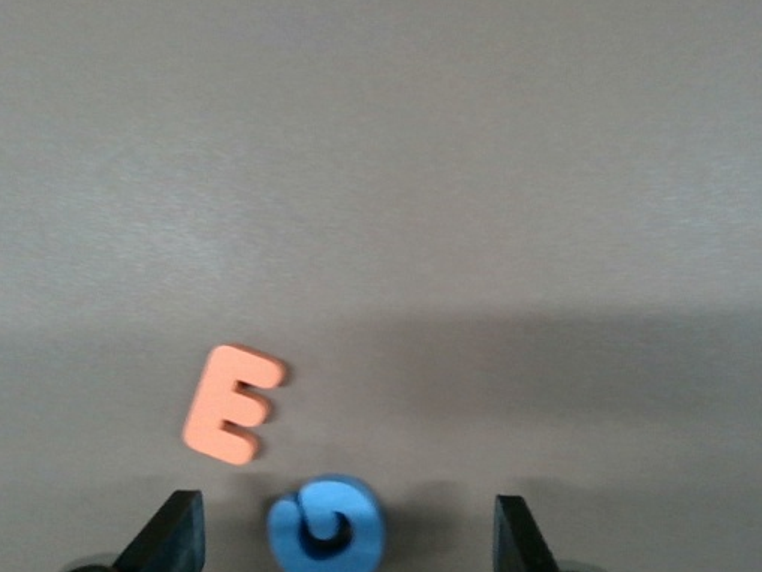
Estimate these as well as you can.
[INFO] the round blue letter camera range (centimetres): 16
